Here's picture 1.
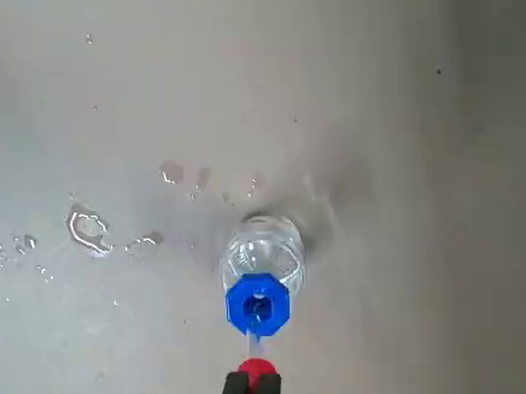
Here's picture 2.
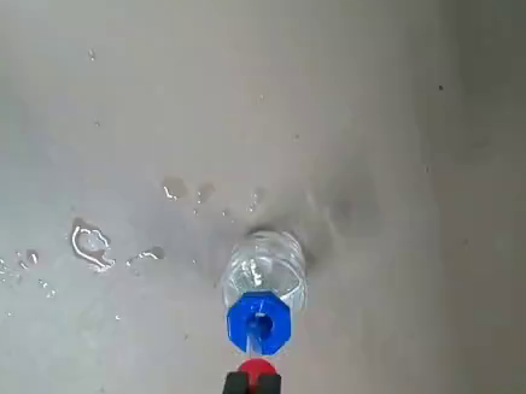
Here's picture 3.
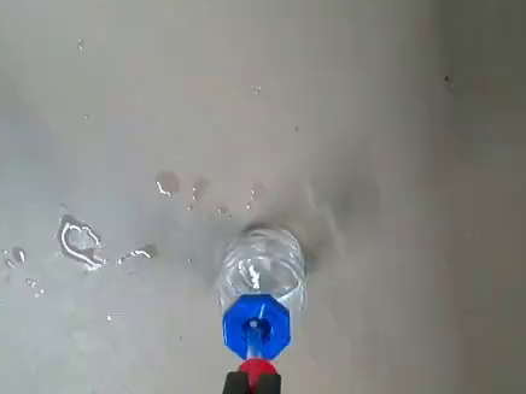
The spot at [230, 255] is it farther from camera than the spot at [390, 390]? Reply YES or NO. NO
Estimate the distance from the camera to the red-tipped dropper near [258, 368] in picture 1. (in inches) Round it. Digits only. 6
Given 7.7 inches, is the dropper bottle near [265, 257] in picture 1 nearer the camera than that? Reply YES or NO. NO
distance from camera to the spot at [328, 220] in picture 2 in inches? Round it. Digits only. 14
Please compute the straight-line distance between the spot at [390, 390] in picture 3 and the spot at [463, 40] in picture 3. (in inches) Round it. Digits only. 10
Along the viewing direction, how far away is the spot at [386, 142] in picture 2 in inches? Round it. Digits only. 13
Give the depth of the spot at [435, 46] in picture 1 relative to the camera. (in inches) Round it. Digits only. 13
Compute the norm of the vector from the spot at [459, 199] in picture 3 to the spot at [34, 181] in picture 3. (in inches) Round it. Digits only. 12
